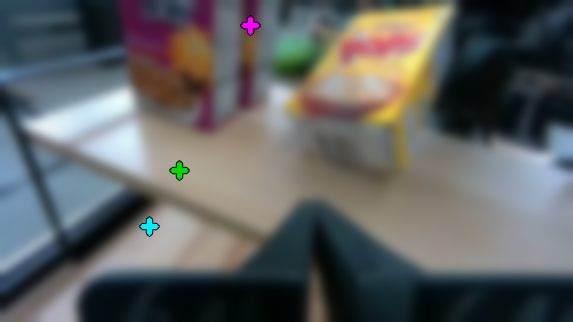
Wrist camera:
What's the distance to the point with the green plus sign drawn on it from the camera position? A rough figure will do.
roughly 18 cm
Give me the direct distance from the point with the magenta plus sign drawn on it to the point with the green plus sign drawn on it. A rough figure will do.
roughly 12 cm
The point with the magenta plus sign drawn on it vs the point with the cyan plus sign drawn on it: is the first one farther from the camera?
no
